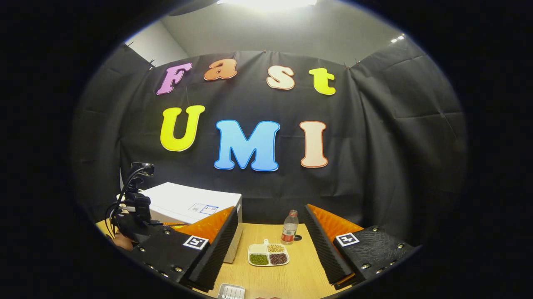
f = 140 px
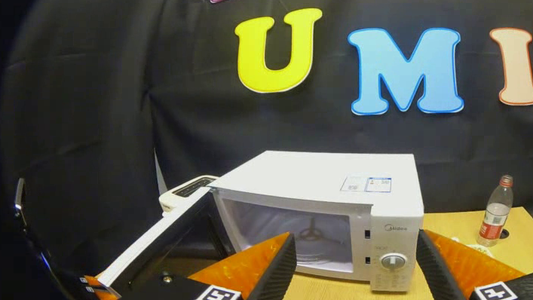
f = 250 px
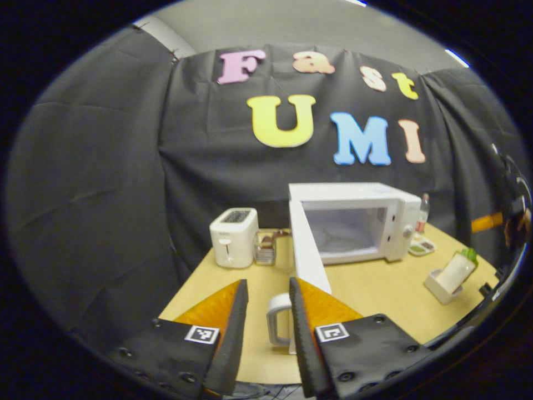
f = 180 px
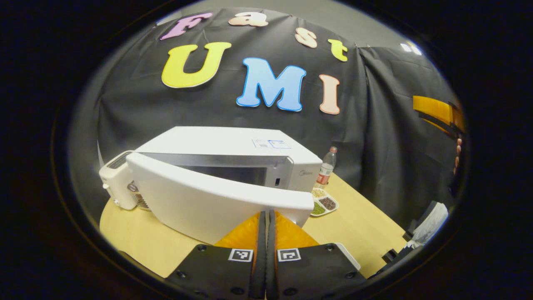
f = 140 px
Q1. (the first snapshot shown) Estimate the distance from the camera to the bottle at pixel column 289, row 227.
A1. 45.8 centimeters

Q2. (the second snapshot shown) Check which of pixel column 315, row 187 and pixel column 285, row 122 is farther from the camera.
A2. pixel column 285, row 122

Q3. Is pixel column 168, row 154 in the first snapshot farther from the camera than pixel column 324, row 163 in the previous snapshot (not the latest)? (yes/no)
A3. no

